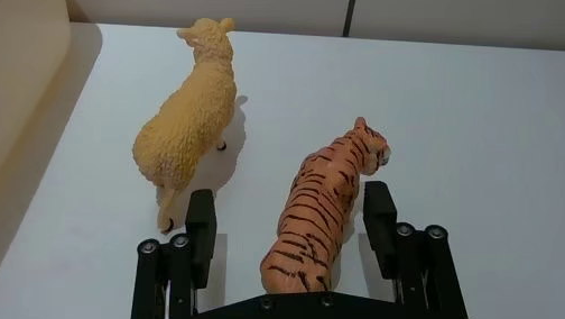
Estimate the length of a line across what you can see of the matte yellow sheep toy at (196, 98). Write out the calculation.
True size: about 9.2 cm
Edge pixels: (157, 201), (228, 18)
Size in the image = sqrt((228 - 157)^2 + (201 - 18)^2) = 196 px
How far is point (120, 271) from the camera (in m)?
0.182
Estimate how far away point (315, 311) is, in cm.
11.3
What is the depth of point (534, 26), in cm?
31.8
